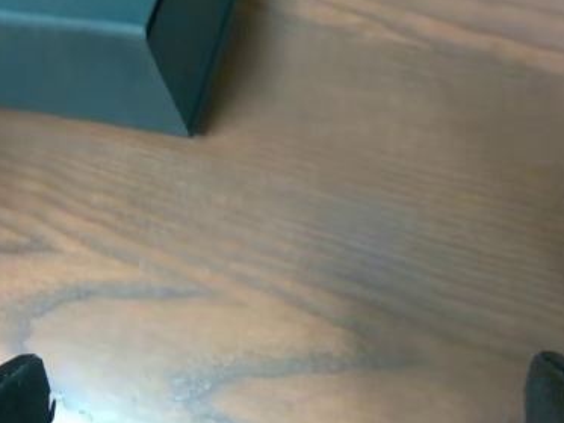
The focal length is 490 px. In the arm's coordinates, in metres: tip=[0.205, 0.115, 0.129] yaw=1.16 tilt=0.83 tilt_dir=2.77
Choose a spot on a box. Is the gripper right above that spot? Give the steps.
Box: at (70, 30)
Spot straight below the gripper: (294, 408)
Error right in the picture ≈ -0.089 m
Error up in the picture ≈ 0.140 m
Picture right, in the arm's axes = (cos(yaw), sin(yaw)) = (cos(1.16), sin(1.16)) = (0.399, 0.917)
Picture up, in the arm's axes = (-sin(yaw), cos(yaw)) = (-0.917, 0.399)
Move = error right × picture right + error up × picture up = -0.089 × (0.399, 0.917) + 0.140 × (-0.917, 0.399) = (-0.164, -0.026) m
Goal = tip + move = (0.205, 0.115) + (-0.164, -0.026) = (0.041, 0.089) m
Distance to move = √((-0.164)² + (-0.026)²) = 0.166 m
Lined up (within 0.02 m)? 0.166 ≥ 0.02, so no
